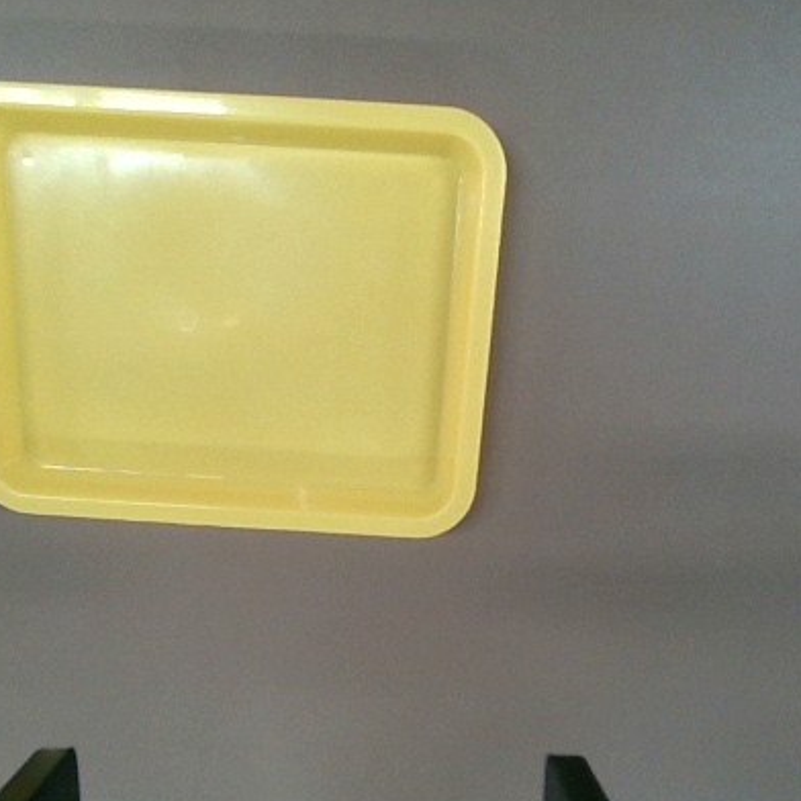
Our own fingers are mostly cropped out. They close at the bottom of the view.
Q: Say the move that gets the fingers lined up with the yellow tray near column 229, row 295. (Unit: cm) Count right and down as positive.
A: -7.8, -14.0
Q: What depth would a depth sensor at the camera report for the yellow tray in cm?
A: 51.1
